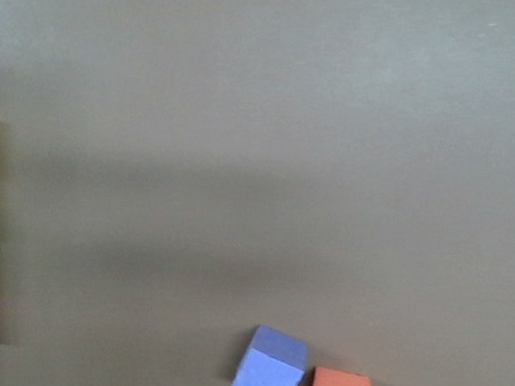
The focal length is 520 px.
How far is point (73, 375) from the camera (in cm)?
59.2
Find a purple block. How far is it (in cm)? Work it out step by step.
Position in the image: (271, 370)
Opposite edges: (244, 358), (298, 384)
Size in pixels = sqrt((298 - 244)^2 + (384 - 358)^2) = 60 px
Physical size: about 6.1 cm
Depth = focal length * physical size / size in pixels = 520 * 6.1 / 60 = 52.9 cm
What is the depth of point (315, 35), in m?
0.499
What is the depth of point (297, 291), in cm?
56.3
